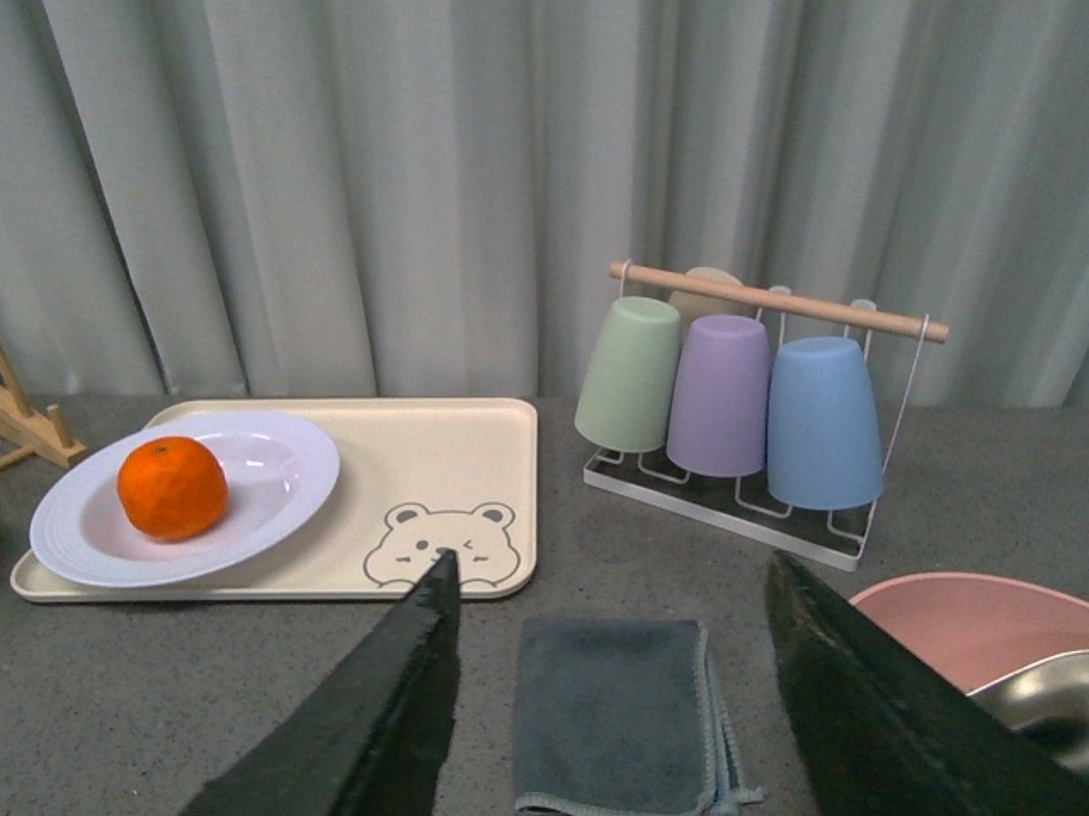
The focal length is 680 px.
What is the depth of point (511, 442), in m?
0.652
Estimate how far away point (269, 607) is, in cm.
47.4
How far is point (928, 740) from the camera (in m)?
0.067
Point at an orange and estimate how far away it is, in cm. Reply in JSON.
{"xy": [172, 483], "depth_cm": 49.9}
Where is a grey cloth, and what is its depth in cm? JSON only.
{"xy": [621, 726], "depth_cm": 38.2}
